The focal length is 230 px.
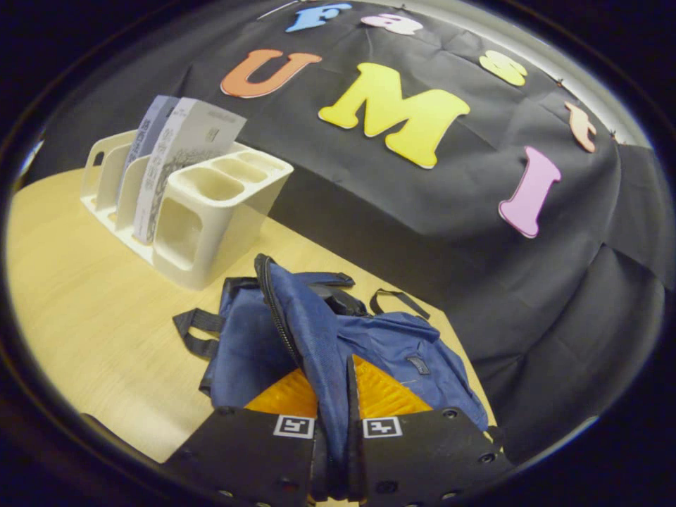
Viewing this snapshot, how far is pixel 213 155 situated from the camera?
0.33m

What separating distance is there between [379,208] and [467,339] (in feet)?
1.89

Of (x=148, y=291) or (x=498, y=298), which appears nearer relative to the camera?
(x=148, y=291)

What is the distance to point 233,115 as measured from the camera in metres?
0.29

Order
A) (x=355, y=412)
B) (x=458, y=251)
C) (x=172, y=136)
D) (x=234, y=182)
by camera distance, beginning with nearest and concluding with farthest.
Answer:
(x=355, y=412) < (x=172, y=136) < (x=234, y=182) < (x=458, y=251)

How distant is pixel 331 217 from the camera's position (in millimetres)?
641

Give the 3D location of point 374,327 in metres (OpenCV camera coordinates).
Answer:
(0.052, 0.116, 0.304)

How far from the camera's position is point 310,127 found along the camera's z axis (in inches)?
22.74

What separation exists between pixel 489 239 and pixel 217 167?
2.187ft

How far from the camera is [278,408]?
73 mm

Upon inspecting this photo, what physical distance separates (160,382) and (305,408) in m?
0.17

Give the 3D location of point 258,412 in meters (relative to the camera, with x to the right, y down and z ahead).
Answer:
(-0.030, 0.066, 0.063)

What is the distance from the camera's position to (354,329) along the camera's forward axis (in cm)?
28.7

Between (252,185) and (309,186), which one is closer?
(252,185)

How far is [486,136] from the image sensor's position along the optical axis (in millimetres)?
485

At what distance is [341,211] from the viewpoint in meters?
0.63

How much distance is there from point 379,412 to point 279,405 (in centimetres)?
4.2

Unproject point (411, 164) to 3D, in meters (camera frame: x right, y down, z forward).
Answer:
(0.196, -0.274, 0.560)

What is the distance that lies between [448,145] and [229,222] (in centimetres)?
58.7

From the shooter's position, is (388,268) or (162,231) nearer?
(162,231)

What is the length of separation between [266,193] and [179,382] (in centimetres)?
31.0

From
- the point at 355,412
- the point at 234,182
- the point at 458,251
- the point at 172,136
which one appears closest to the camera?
the point at 355,412

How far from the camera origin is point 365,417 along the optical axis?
0.223 feet
